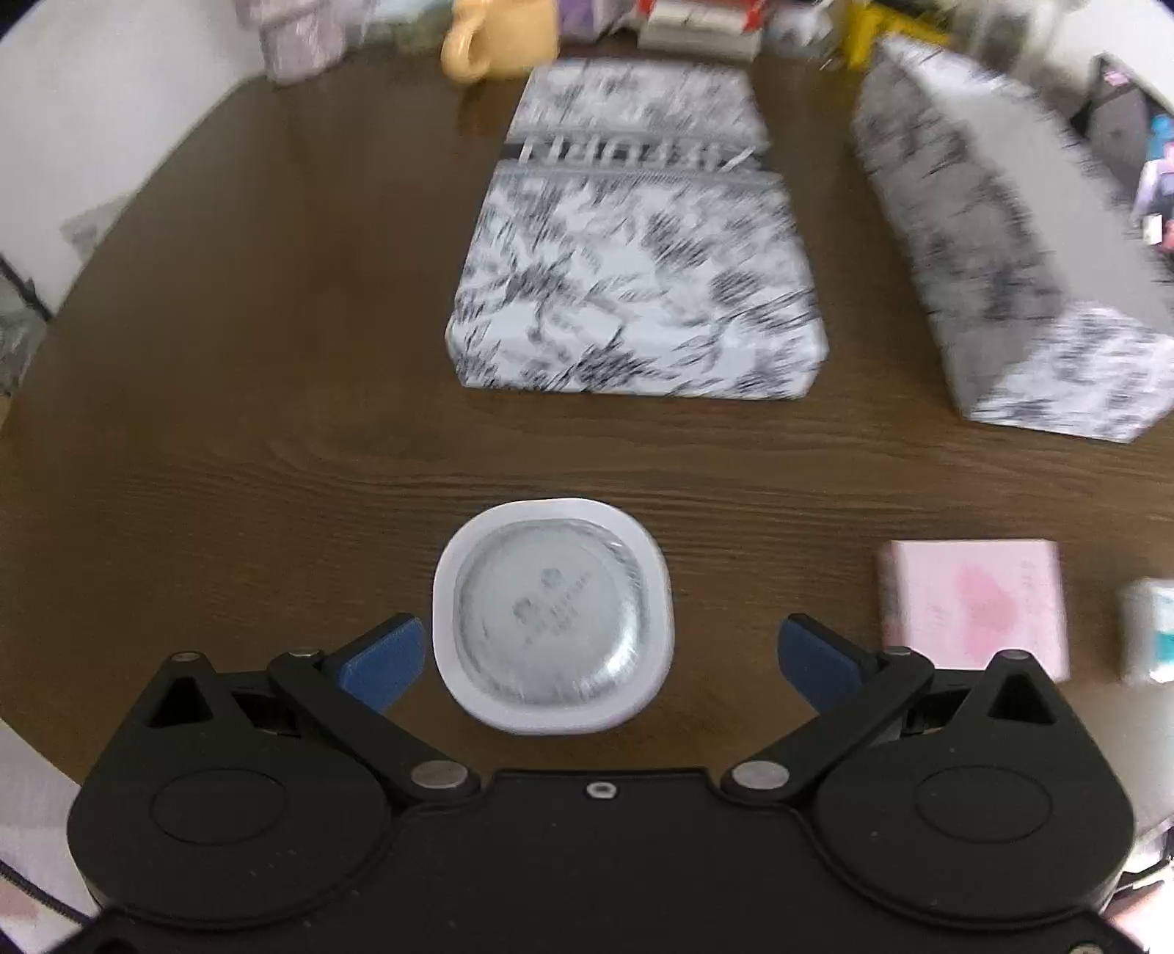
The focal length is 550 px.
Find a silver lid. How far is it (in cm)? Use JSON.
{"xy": [552, 617], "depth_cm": 17.2}
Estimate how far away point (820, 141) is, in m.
0.339
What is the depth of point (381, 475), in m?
0.230
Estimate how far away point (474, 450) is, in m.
0.234
